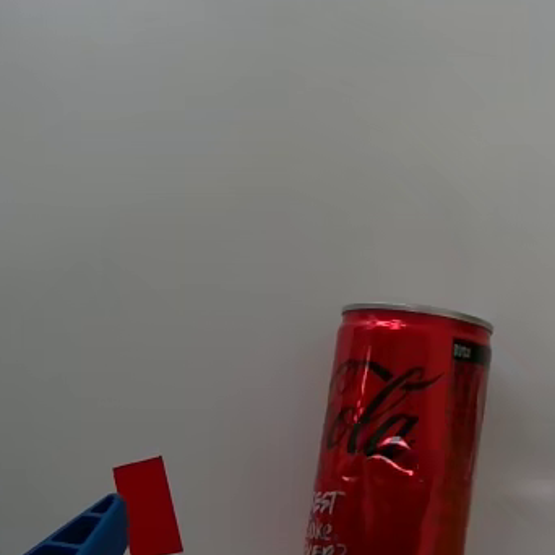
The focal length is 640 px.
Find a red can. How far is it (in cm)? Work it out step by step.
Position in the image: (395, 477)
Edge pixels: (316, 472), (471, 491)
Size in the image = sqrt((471 - 316)^2 + (491 - 472)^2) = 156 px
Actual size ≈ 4.9 cm
Depth = focal length * actual size / size in the image = 640 * 4.9 / 156 = 20.1 cm
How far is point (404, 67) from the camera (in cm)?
26.1
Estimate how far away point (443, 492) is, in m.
0.19
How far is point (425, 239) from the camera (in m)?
0.25
